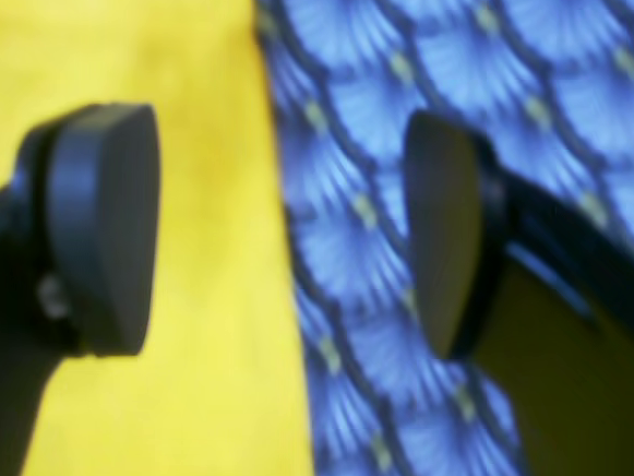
How far would I have to move to get from the spot at x=300, y=95 to the spot at x=71, y=379 in a straight line in cm? Digits only.

10.2

Looking at this photo, what's the depth of the spot at x=300, y=95 in cm? Digits only.

16.3

Distance of the spot at x=490, y=242 from camera < 6 cm? True or false?

False

Find the depth of the spot at x=264, y=168. [cm] Digits only.

16.5

The spot at x=249, y=388 from the spot at x=90, y=14, distance in cm? Digits only.

11.4

At what distance from the camera does the spot at x=90, y=14 appear in cm? Digits only.

16.0

